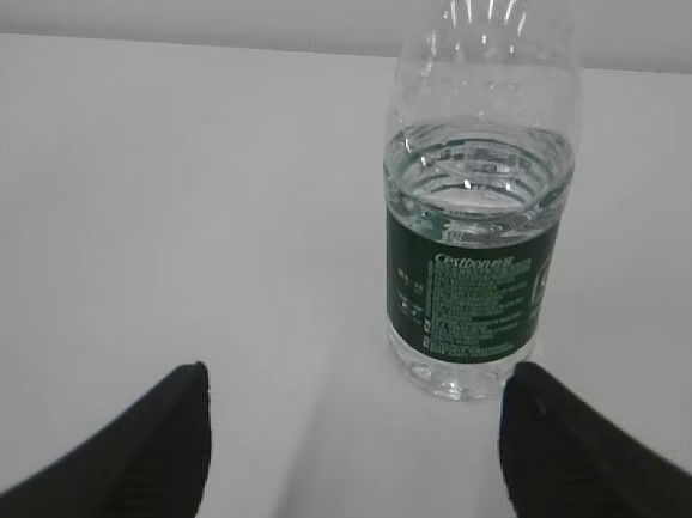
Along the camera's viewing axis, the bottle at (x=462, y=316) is 19.4 centimeters out.
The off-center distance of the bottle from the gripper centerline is 3.8 centimeters right.
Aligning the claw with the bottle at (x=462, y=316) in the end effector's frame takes 3.8 centimeters right and 2.3 centimeters down.
